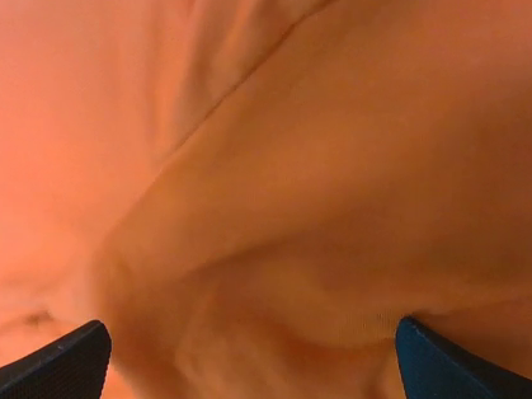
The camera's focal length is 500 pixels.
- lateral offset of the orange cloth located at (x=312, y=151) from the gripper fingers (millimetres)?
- Right by 18 millimetres
